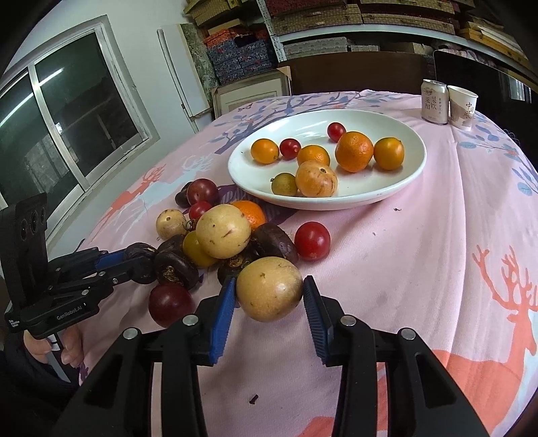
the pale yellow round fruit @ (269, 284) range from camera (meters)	0.11
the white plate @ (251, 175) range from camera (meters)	0.26
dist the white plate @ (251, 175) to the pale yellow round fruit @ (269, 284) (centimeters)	18
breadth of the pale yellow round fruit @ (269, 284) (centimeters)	4
